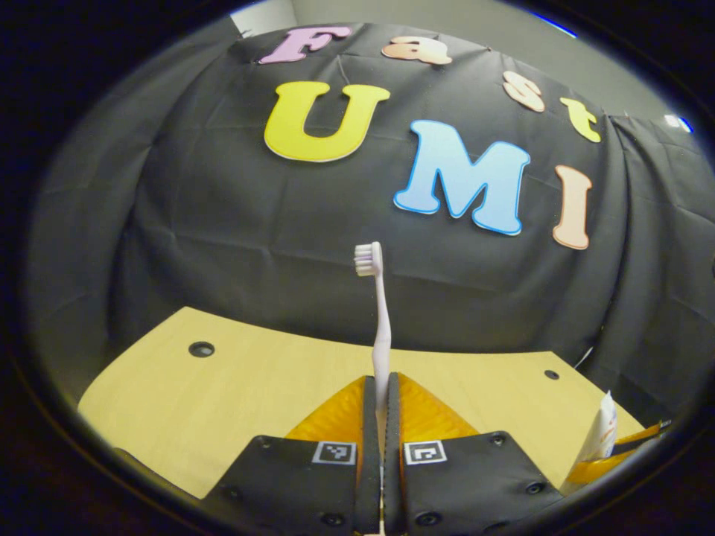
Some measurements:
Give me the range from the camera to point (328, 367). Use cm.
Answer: 48.4 cm.
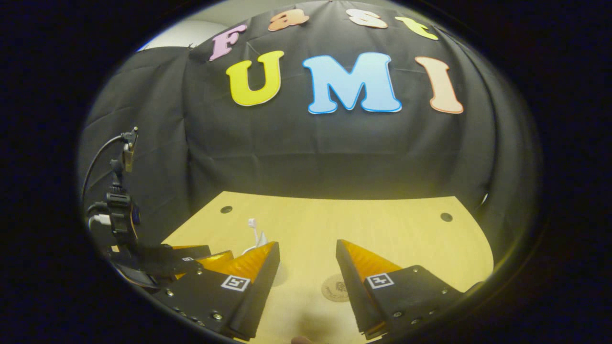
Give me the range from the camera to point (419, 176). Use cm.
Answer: 50.1 cm.
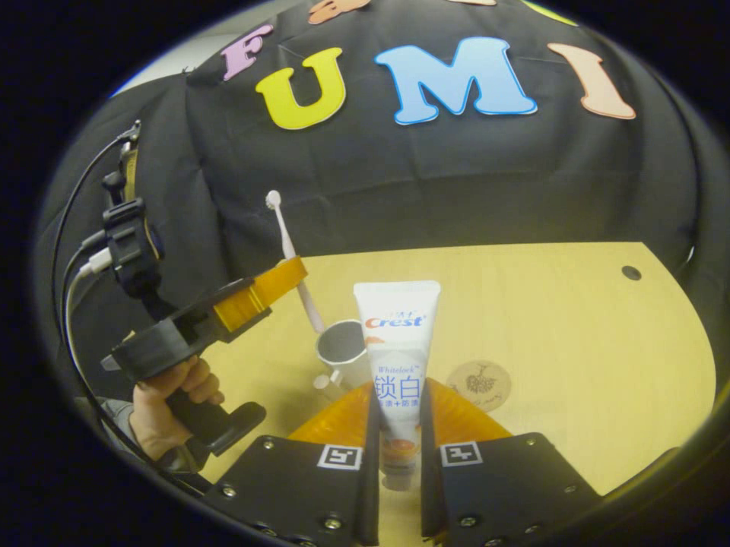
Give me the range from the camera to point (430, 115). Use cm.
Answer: 47.2 cm.
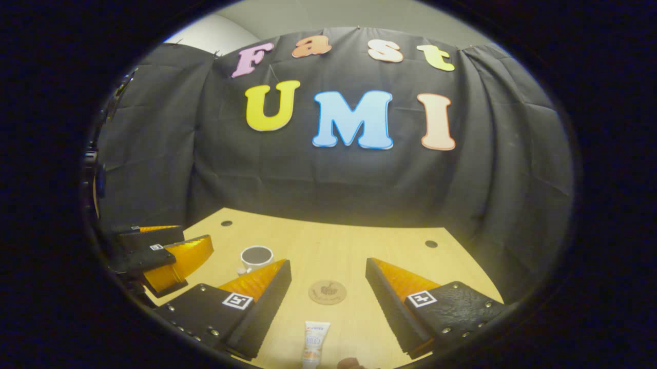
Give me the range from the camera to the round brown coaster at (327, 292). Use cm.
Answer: 32.2 cm.
